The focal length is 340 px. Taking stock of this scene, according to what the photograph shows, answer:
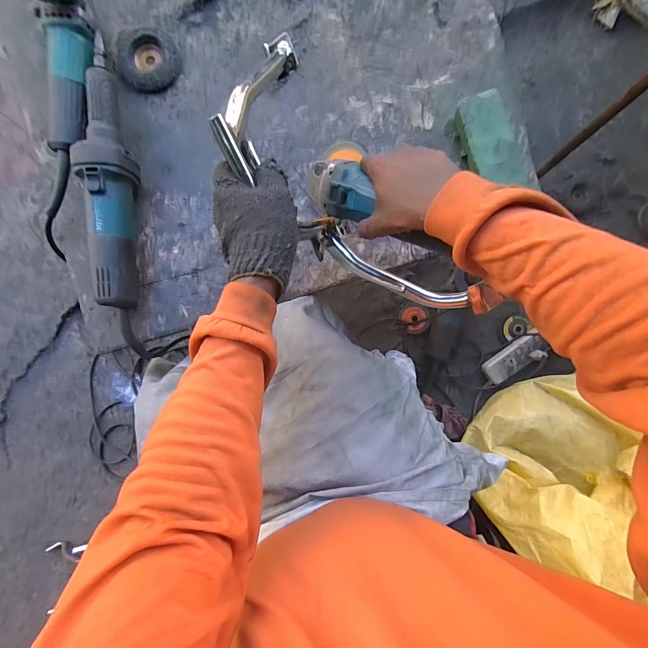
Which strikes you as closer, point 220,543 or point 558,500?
point 220,543

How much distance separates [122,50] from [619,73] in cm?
116.5

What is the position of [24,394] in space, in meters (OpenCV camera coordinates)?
(-0.853, 0.203, 0.929)

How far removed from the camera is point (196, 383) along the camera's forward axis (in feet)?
0.957

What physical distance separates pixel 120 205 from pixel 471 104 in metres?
0.531

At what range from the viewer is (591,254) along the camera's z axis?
10.38 inches

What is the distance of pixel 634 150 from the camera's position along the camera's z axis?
0.929 meters

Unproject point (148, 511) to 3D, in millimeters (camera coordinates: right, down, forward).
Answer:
(-134, 144, 245)

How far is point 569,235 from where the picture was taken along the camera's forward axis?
27.4cm

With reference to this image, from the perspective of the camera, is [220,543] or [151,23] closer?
[220,543]

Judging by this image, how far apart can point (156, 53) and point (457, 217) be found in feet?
1.806

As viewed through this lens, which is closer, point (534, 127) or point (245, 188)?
point (245, 188)

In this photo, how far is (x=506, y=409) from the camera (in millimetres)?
755

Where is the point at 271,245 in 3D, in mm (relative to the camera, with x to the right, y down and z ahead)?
(-50, -70, 322)

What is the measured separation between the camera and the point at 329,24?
567mm

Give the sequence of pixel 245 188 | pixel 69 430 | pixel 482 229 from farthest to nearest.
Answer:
1. pixel 69 430
2. pixel 245 188
3. pixel 482 229

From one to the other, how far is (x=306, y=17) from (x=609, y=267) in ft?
1.901

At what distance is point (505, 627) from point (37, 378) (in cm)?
118.6

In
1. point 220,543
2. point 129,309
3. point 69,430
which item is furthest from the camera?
point 69,430

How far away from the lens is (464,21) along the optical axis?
0.566 m

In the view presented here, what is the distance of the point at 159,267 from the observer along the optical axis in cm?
55.0

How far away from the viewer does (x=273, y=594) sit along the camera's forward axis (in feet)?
0.916

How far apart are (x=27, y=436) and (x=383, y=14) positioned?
1307 millimetres
